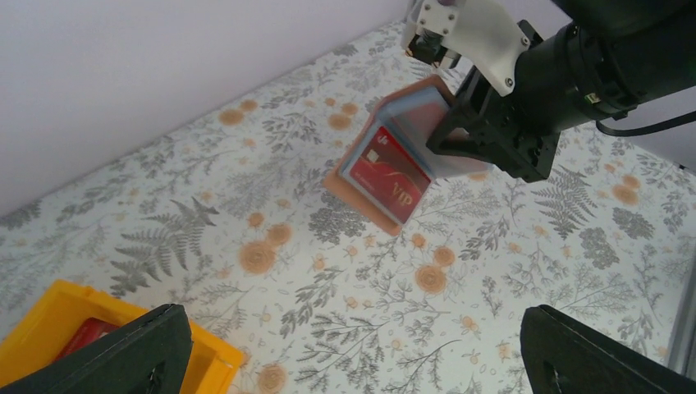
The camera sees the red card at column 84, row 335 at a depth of 0.338 meters.
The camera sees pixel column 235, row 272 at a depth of 0.428 meters.
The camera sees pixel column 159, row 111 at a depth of 0.525 meters.
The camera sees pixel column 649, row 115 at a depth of 0.677 meters.
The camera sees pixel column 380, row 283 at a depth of 0.440 meters.
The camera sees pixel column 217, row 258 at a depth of 0.437 meters.
